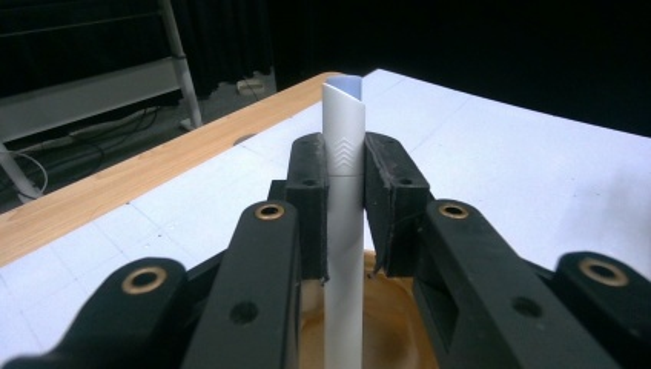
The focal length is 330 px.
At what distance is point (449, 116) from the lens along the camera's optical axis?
1.327 ft

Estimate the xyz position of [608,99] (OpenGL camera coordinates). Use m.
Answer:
(0.534, 0.159, -0.618)

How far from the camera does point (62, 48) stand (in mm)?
1221

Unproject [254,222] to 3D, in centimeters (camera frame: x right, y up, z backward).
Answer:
(-1.6, -0.8, -7.4)

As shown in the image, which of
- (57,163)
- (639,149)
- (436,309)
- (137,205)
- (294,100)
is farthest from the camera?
(57,163)

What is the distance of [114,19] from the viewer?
1.276 metres

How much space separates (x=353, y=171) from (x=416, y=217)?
3.0cm

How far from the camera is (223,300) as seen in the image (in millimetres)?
53

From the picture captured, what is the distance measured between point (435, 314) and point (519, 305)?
24mm

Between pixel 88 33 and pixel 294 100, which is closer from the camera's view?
pixel 294 100

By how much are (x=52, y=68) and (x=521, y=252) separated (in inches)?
62.43

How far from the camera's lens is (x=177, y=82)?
1.585 meters

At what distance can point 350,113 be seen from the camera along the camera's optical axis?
0.103 m

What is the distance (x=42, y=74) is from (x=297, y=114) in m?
1.318

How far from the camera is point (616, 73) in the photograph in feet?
1.962

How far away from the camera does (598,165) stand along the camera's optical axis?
1.063 feet

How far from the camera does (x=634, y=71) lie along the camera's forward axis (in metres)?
0.582

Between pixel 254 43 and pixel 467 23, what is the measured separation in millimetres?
1801

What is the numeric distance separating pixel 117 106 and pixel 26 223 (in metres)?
1.366

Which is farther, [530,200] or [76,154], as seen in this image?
[76,154]

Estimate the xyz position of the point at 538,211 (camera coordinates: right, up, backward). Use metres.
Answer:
(0.175, -0.022, -0.270)

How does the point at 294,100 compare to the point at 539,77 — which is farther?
the point at 539,77

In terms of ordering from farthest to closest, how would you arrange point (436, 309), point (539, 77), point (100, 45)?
point (100, 45) → point (539, 77) → point (436, 309)
